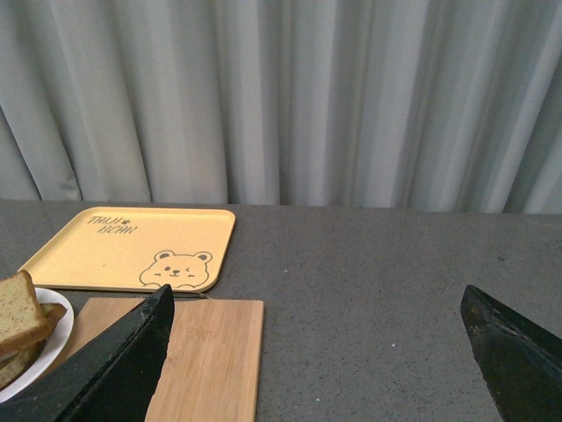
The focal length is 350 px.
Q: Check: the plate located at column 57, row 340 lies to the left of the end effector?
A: yes
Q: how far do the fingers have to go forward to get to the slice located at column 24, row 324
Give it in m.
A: Approximately 0.18 metres.
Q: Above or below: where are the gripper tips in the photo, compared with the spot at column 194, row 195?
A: In the photo, the gripper tips are below the spot at column 194, row 195.
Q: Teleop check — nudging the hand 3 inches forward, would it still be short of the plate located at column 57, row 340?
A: yes
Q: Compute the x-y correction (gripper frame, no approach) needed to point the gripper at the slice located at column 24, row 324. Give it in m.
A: To center the slice located at column 24, row 324 on the tool axis, the gripper moves 0.28 metres to the left and 0.21 metres down.
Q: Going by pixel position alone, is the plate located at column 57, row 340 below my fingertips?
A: Yes.
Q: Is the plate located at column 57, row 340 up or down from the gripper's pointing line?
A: In the gripper's own frame, pointing straight at the plate located at column 57, row 340 requires the gripper to move down.
